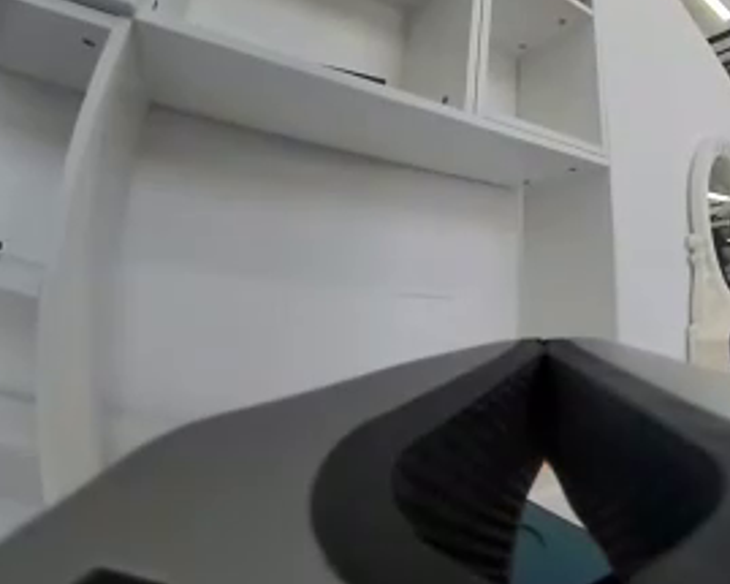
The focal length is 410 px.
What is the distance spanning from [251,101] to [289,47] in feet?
0.609

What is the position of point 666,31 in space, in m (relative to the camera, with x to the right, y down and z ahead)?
(1.105, -0.944, 1.031)

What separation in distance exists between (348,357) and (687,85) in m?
1.522

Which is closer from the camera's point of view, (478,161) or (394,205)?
(478,161)

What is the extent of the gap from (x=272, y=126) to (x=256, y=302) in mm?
243

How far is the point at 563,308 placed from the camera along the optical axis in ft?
2.225

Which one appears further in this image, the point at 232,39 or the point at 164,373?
the point at 164,373

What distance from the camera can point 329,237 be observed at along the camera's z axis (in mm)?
642

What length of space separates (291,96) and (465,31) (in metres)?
0.254

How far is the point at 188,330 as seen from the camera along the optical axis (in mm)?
582

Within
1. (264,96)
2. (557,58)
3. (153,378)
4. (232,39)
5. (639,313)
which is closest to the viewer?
(232,39)

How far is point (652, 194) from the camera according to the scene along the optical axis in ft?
3.049

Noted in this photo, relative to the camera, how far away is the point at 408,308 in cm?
69.1

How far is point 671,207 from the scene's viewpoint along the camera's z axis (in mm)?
972

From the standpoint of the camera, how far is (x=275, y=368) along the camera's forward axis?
0.624 m

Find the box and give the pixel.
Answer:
[554,560]

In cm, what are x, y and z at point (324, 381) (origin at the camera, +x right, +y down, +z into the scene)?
(-6.1, 13.1, 64.8)

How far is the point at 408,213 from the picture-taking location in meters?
0.684
